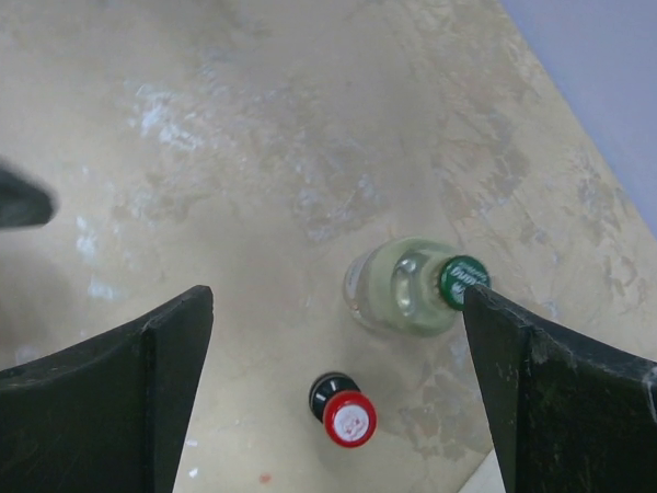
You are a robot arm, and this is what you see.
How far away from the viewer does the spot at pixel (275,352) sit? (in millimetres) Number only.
351
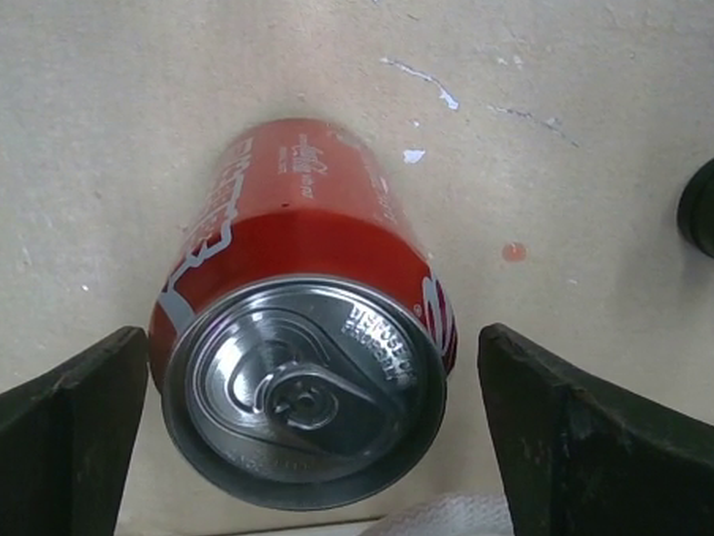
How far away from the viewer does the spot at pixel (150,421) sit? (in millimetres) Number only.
257
